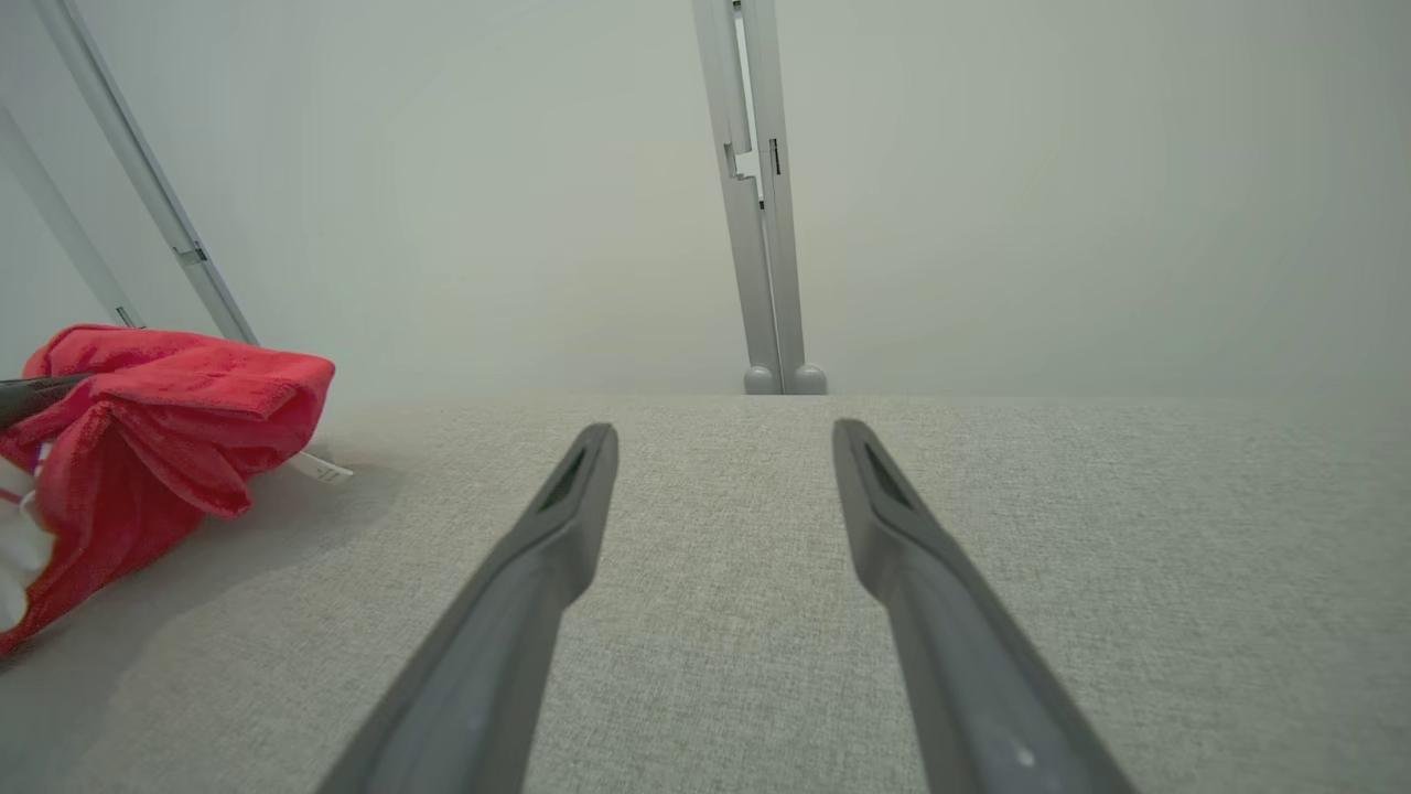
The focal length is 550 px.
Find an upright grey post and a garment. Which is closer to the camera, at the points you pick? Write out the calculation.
Upright grey post: pixel (761, 222), depth: about 60.5 cm
Garment: pixel (153, 408), depth: about 25.5 cm
Depths: 25.5 < 60.5
Closer to the camera: garment
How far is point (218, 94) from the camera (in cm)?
76.1
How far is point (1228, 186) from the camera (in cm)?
45.0
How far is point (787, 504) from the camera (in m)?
0.263
